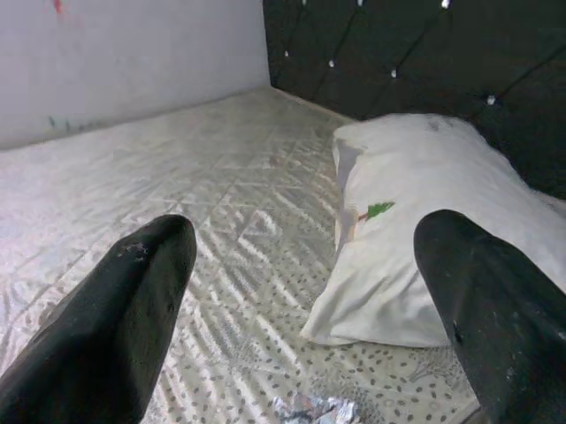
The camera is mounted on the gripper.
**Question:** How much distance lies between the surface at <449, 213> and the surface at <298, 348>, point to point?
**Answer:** approx 454 millimetres

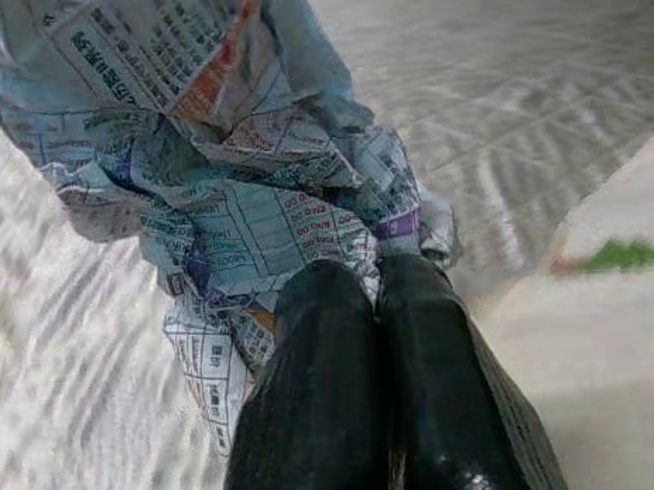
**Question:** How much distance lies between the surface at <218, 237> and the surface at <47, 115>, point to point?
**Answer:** approx 37 millimetres

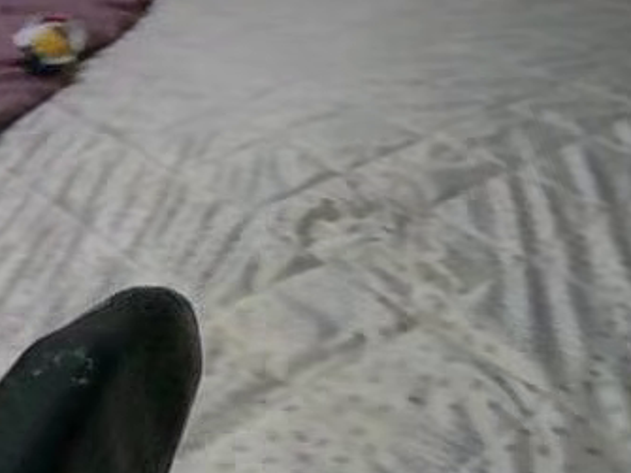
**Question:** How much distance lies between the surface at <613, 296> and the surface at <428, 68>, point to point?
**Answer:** approx 421 millimetres

